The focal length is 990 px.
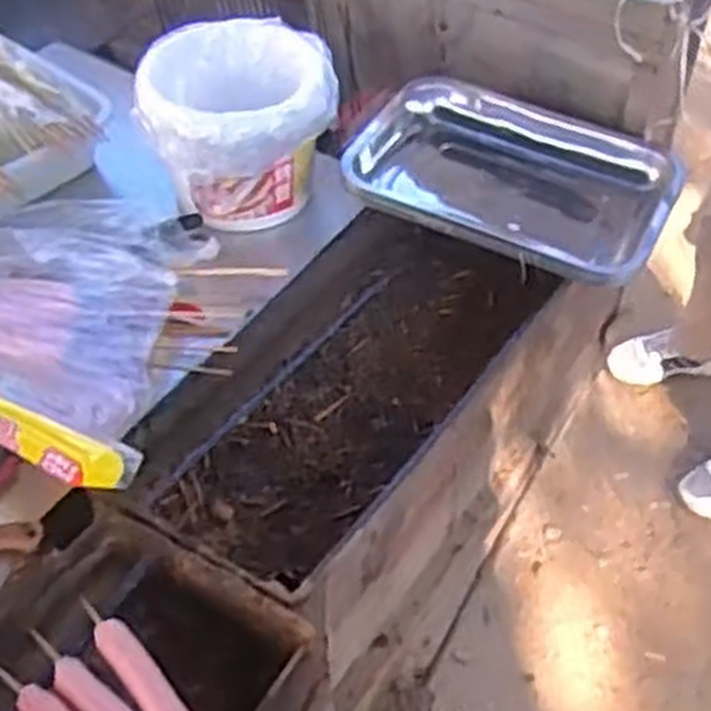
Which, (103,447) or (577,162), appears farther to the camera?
(577,162)

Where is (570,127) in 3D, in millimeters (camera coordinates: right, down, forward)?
(219, -232, 986)

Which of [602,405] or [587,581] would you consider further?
[602,405]

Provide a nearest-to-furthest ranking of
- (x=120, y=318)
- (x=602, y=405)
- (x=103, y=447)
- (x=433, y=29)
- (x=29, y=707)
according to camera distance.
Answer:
1. (x=29, y=707)
2. (x=103, y=447)
3. (x=120, y=318)
4. (x=433, y=29)
5. (x=602, y=405)

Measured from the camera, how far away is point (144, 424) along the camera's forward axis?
79.6cm

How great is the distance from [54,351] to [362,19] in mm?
537

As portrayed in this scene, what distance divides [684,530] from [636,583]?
123 mm

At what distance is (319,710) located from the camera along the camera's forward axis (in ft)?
2.38

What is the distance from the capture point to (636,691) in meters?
1.45

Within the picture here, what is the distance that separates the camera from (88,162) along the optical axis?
107.4cm

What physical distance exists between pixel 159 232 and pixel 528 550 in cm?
90.2

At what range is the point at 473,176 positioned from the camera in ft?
3.32

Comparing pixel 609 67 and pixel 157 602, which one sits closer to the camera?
pixel 157 602

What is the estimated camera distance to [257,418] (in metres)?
0.89

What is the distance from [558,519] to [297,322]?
2.806ft

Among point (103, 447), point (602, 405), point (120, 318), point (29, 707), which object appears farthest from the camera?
point (602, 405)

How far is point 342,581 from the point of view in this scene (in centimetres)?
74.7

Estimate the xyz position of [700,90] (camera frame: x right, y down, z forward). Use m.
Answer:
(0.796, -0.613, 2.221)

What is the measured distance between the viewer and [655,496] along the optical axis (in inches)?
63.92

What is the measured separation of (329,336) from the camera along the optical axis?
946 mm

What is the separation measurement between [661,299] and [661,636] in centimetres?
71.3

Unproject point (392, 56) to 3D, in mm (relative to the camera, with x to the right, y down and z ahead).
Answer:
(44, -346, 1135)

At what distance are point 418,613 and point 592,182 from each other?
1.478 ft
